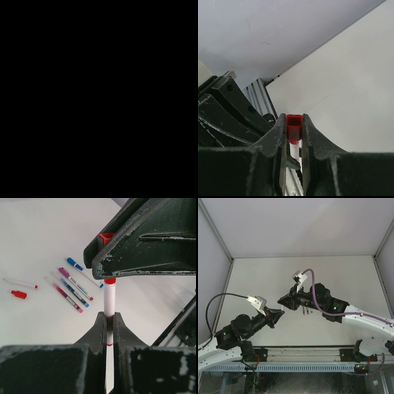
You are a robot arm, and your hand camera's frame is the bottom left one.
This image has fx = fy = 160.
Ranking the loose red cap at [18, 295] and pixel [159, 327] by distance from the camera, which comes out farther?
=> The more distant is pixel [159, 327].
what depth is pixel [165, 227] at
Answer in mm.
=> It's roughly 91 mm from the lens.
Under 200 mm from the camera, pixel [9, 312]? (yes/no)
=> no
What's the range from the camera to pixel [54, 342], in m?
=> About 0.380 m.
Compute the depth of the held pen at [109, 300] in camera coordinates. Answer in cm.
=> The depth is 12.2 cm.
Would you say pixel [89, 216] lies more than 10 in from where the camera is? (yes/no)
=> yes
